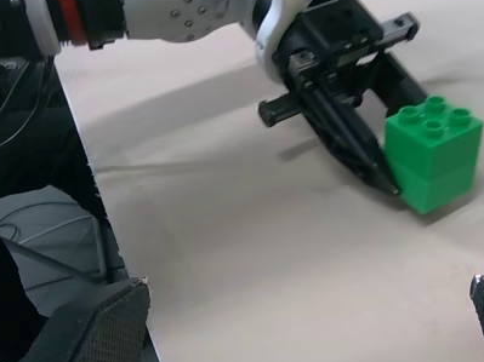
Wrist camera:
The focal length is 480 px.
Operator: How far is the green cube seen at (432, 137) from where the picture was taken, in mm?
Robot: about 204 mm
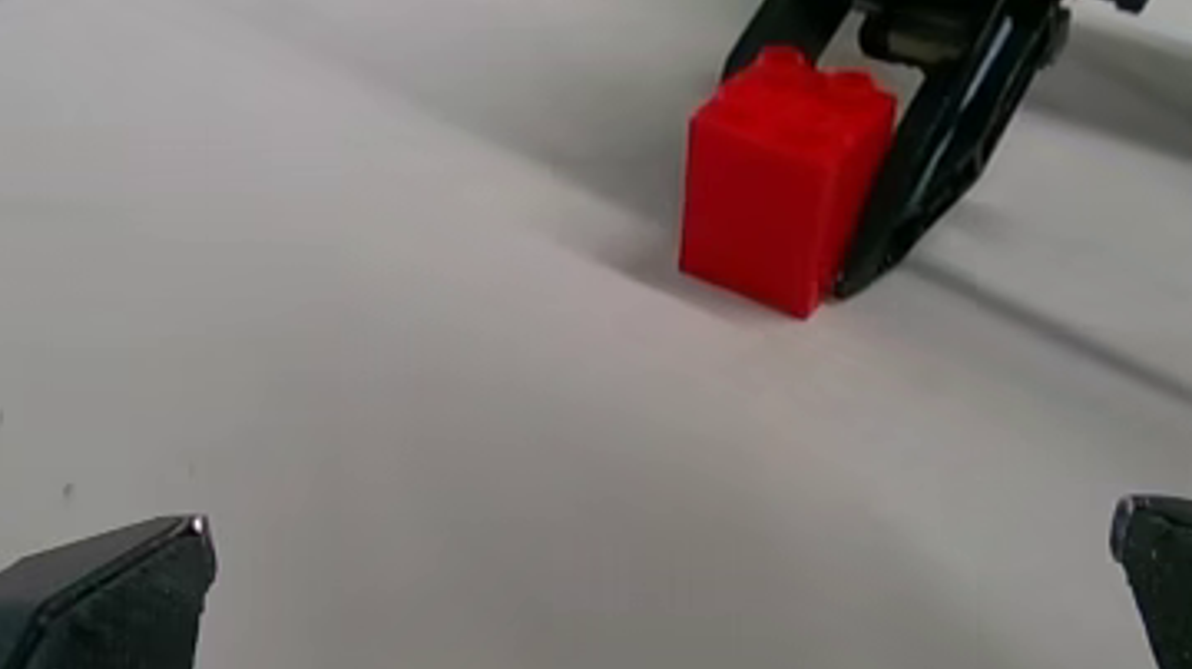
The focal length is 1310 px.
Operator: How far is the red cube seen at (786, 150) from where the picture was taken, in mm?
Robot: about 244 mm
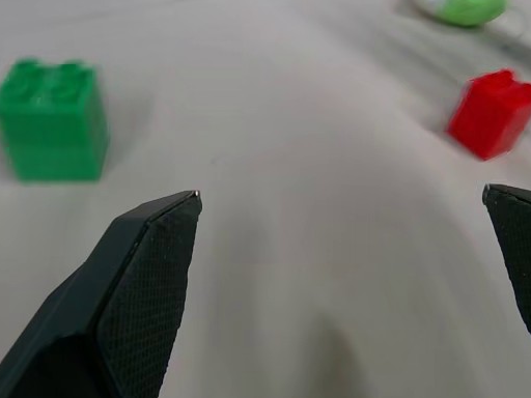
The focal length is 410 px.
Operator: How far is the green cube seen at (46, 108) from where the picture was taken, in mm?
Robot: about 148 mm
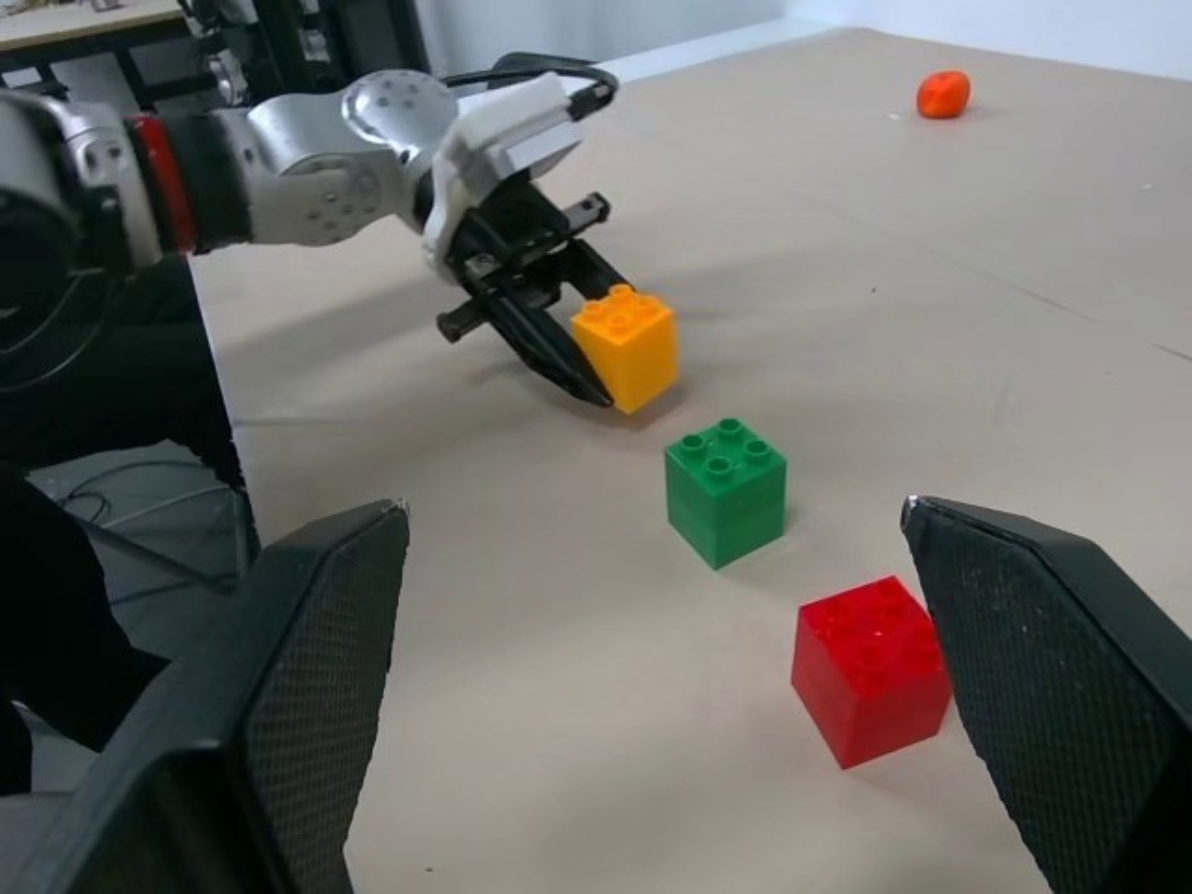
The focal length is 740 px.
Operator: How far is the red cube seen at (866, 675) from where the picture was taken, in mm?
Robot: about 184 mm
